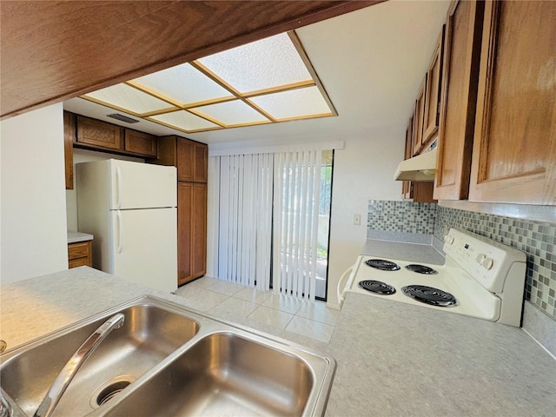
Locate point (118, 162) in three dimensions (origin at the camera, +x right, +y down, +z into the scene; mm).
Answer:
(-1668, -486, 2305)

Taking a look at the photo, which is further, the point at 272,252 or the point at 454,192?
the point at 272,252

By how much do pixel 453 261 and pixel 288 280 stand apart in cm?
203

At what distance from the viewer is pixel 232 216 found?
11.4ft

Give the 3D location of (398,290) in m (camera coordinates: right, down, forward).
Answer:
(0.65, 0.44, 1.19)

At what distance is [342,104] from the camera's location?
1.83 meters

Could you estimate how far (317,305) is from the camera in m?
2.88

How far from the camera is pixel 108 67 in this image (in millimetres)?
555

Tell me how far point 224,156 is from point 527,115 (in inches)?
133

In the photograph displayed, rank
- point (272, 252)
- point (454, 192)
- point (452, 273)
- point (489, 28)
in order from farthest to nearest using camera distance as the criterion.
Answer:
point (272, 252)
point (452, 273)
point (454, 192)
point (489, 28)

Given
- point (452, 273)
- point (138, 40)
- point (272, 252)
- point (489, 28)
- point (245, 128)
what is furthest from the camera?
point (272, 252)

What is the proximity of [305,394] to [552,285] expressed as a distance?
2.72 feet

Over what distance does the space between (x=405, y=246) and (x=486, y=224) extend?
1202mm

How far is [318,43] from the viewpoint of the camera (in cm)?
109

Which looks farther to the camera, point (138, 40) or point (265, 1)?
point (138, 40)

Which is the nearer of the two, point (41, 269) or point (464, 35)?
point (464, 35)

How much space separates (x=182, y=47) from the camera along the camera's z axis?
467 millimetres

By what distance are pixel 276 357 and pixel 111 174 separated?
8.12 feet

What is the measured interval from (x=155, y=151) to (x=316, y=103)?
2385 millimetres

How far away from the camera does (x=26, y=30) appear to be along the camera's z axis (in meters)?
0.43

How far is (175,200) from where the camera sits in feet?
9.72

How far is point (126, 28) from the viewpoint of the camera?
0.42 m

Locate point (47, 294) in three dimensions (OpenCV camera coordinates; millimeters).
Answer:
(-1032, 387, 986)
